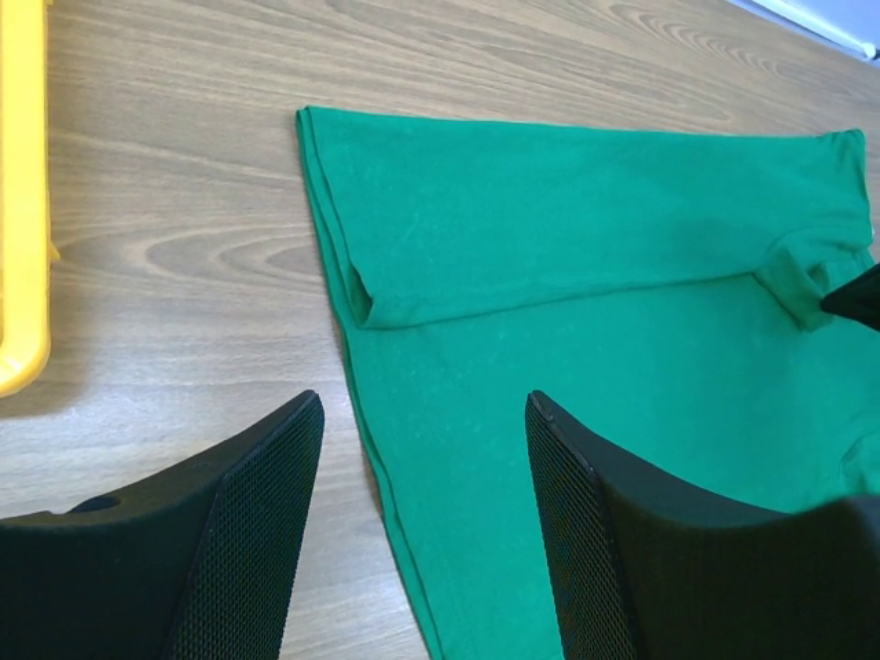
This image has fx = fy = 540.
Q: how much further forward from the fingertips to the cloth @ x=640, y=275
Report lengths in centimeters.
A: The gripper's remaining advance to be level with the cloth @ x=640, y=275 is 21.3 cm.
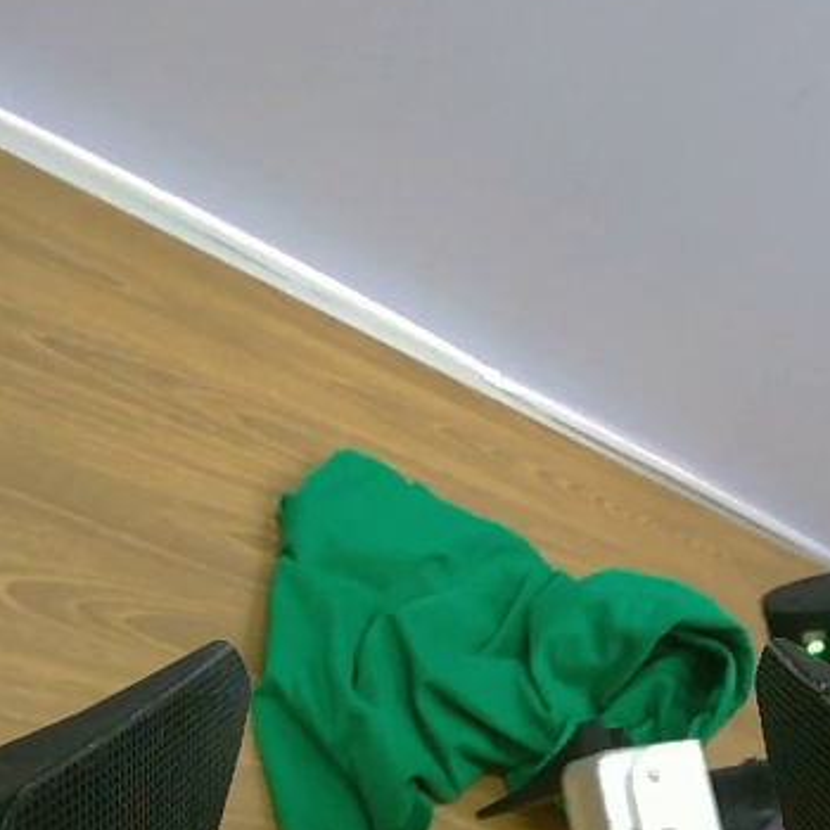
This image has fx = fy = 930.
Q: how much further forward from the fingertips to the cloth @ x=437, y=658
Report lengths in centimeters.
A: The gripper's remaining advance to be level with the cloth @ x=437, y=658 is 21.4 cm.
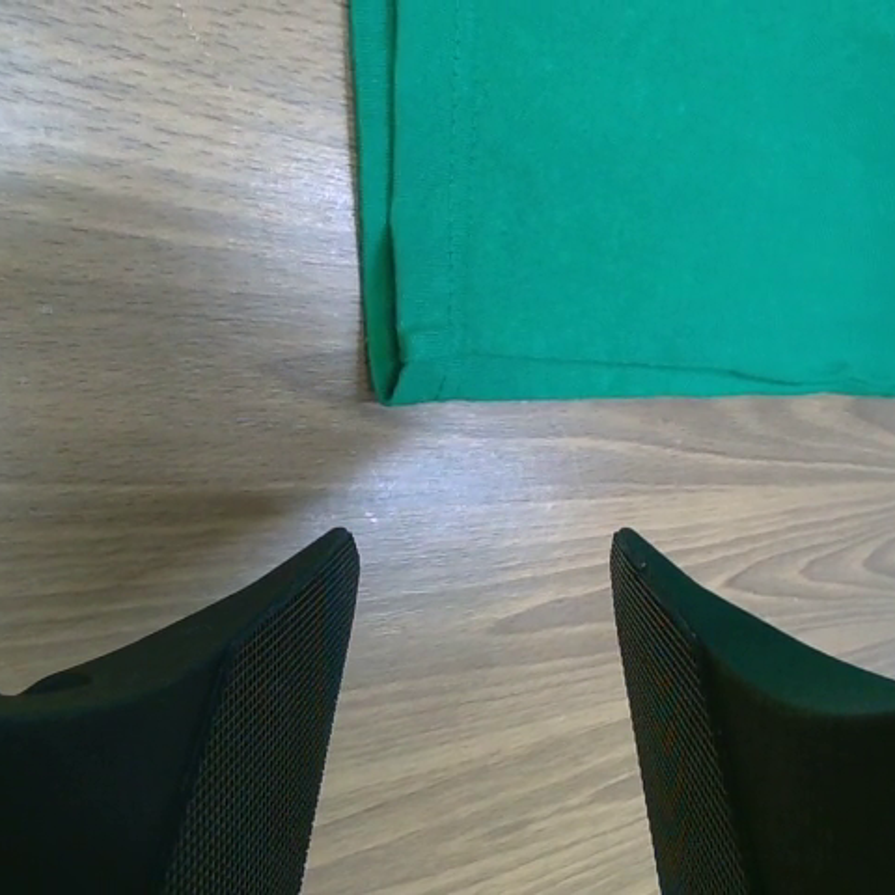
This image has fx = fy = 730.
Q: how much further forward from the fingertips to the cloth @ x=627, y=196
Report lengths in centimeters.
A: The gripper's remaining advance to be level with the cloth @ x=627, y=196 is 9.4 cm.
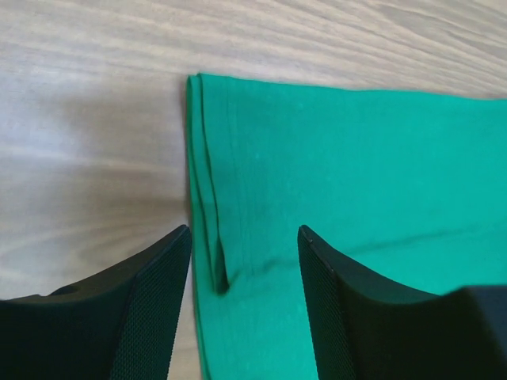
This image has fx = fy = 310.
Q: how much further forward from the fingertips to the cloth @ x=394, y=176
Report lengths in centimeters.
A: The gripper's remaining advance to be level with the cloth @ x=394, y=176 is 8.6 cm.
